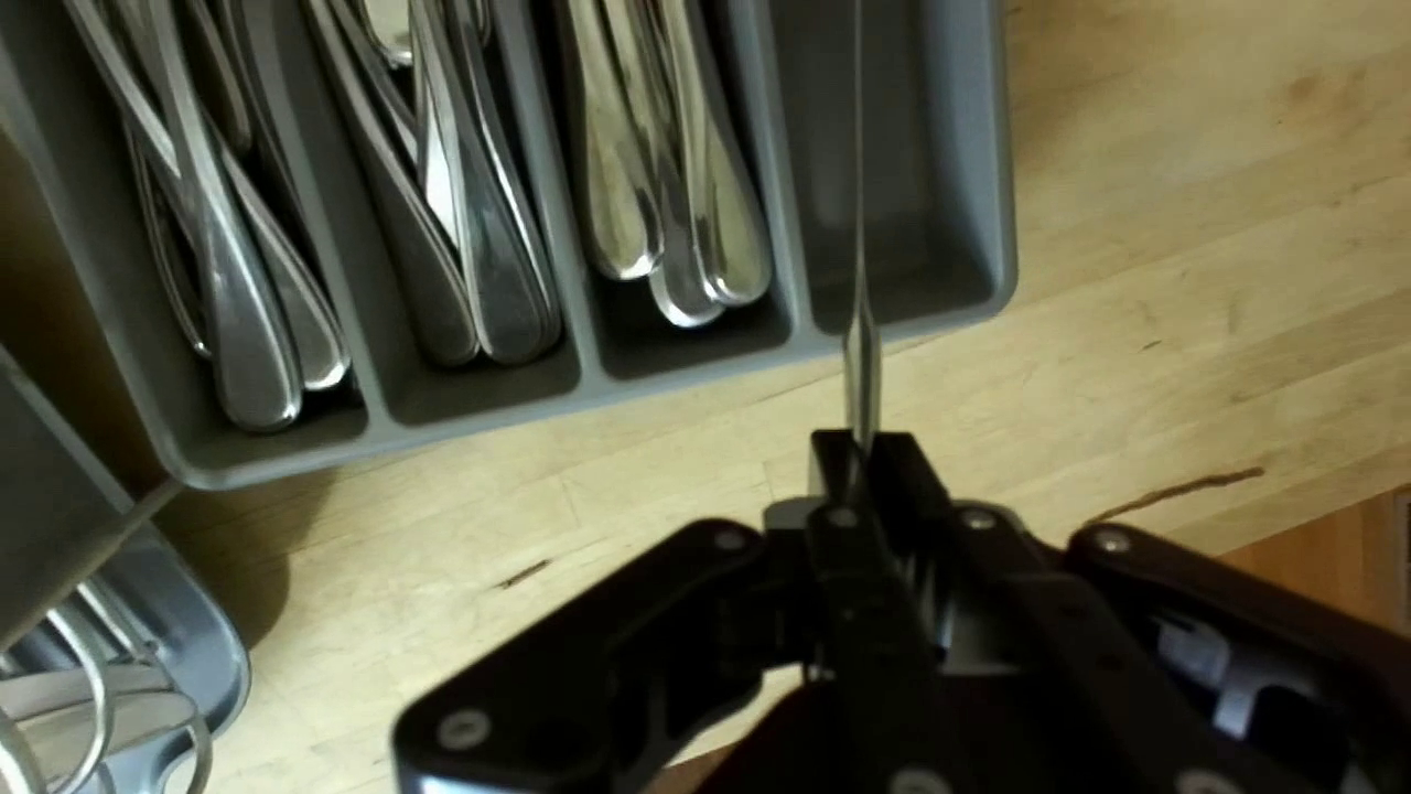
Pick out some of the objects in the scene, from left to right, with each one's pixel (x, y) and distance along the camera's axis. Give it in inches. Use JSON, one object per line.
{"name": "gray plastic bin", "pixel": [68, 522], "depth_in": 7.7}
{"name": "silver cutlery", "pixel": [172, 264], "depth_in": 8.6}
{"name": "silver cutlery", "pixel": [435, 296], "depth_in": 9.6}
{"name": "silver cutlery", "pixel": [458, 175], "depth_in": 9.1}
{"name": "silver cutlery", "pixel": [475, 71], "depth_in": 8.8}
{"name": "silver cutlery", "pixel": [618, 211], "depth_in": 9.0}
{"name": "silver cutlery", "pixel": [730, 242], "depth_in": 9.3}
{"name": "gray cutlery tray", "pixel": [940, 240], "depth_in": 10.7}

